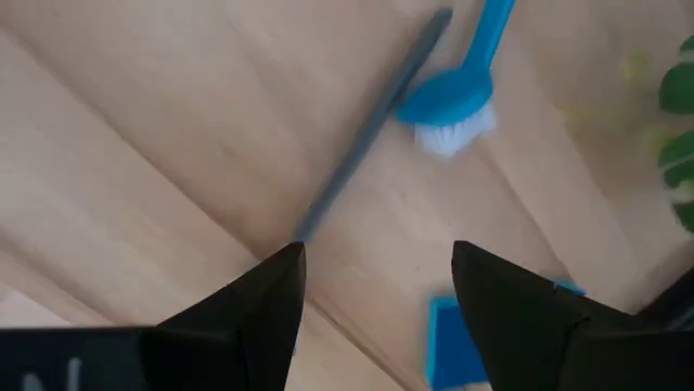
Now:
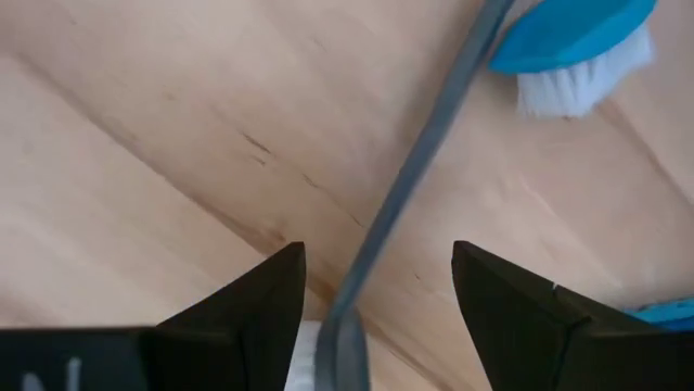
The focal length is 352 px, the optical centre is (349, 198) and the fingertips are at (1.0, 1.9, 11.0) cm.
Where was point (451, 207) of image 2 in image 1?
[366, 207]
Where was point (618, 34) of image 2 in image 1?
[471, 109]
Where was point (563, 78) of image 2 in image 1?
[438, 133]
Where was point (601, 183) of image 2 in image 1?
[472, 200]
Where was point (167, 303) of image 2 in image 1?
[157, 266]
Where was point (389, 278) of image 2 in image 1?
[318, 255]
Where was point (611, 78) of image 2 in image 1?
[465, 139]
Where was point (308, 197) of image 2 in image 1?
[263, 191]
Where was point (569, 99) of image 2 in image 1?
[442, 147]
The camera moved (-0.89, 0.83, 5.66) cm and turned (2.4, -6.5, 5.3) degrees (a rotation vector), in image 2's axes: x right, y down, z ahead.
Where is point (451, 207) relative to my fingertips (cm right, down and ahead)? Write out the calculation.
Match in image 1: (366, 207)
Lens distortion: small
With the camera's turn undone = (366, 207) rotated by (-2.4, 6.5, -5.3) degrees = (408, 218)
Parallax in x = 408 − 451 = -43 px
Pixels from centre = 408 − 349 = 59 px
Depth = (focal length × move right − pixels from centre × move ahead) ÷ parallax = (352 × (-0.89) − 59 × 5.66) ÷ (-43) = (-313.28 − 333.94) ÷ (-43) = -647.22 ÷ (-43) = 15.1 cm
Right of the camera = (x − centre x) × depth ÷ focal length = (451 − 349) × 15.1 ÷ 352 = 4.4 cm
Down from the camera = (y − centre y) × depth ÷ focal length = (207 − 198) × 15.1 ÷ 352 = 0.4 cm
From the fingertips = (right, down, depth) − fingertips = (4.4, 0.4, 15.1) − (1.0, 1.9, 11.0) = (3.4, -1.5, 4.1) cm
Between the fingers? no
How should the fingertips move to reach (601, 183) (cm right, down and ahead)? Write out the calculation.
Match in image 1: (472, 200)
Lens distortion: small
With the camera's turn undone = (472, 200) rotated by (-2.4, 6.5, -5.3) degrees = (519, 201)
Parallax in x = 519 − 601 = -82 px
Pixels from centre = 519 − 349 = 170 px
Depth = (focal length × move right − pixels from centre × move ahead) ÷ parallax = (352 × (-0.89) − 170 × 5.66) ÷ (-82) = (-313.28 − 962.2) ÷ (-82) = -1275.48 ÷ (-82) = 15.6 cm
Right of the camera = (x − centre x) × depth ÷ focal length = (601 − 349) × 15.6 ÷ 352 = 11.2 cm
Down from the camera = (y − centre y) × depth ÷ focal length = (183 − 198) × 15.6 ÷ 352 = -0.7 cm
From the fingertips = (right, down, depth) − fingertips = (11.2, -0.7, 15.6) − (1.0, 1.9, 11.0) = (10.2, -2.6, 4.6) cm
Between the fingers? no
